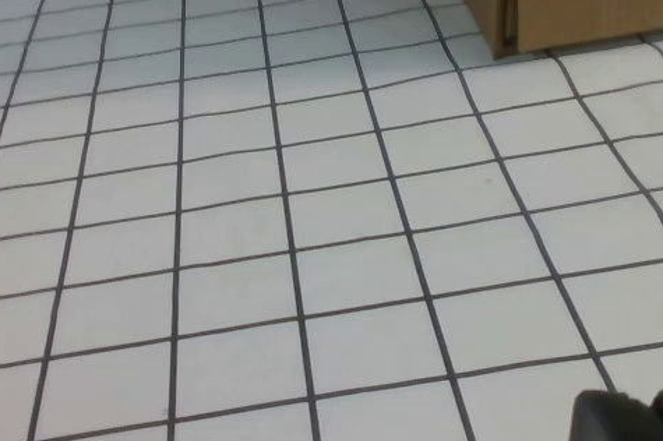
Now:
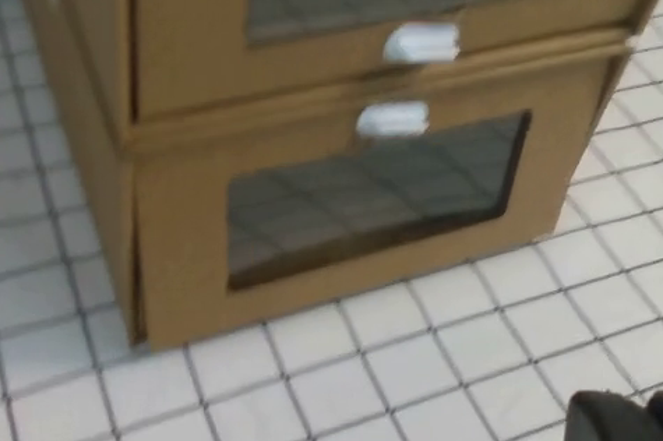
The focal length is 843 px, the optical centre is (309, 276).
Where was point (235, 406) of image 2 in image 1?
[614, 97]
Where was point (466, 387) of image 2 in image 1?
out of view
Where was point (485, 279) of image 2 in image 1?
out of view
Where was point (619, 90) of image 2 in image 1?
out of view
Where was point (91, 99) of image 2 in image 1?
out of view
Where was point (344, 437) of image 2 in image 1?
out of view
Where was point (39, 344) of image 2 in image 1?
[399, 54]
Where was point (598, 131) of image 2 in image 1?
out of view
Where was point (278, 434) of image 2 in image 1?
out of view
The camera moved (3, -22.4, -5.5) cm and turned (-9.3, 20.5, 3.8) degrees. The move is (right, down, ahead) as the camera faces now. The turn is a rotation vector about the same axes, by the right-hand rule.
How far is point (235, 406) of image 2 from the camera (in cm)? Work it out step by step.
In image 1: (614, 97)
Lens distortion: small
With the camera's turn undone = (614, 97) rotated by (9.3, -20.5, -3.8) degrees = (290, -48)
Parallax in y = -48 - 406 = -454 px
Pixels from centre = -48 - 276 = -324 px
Depth = (focal length × move down - pixels from centre × move ahead) / parallax = (843 × (-22.4) - (-324) × (-5.5)) / (-454) = (-18883.2 - 1782) / (-454) = -20665.2 / (-454) = 45.5 cm
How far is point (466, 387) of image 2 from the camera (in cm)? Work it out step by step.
In image 1: out of view, so can't triangulate
Depth by eye ≈ 48.1 cm
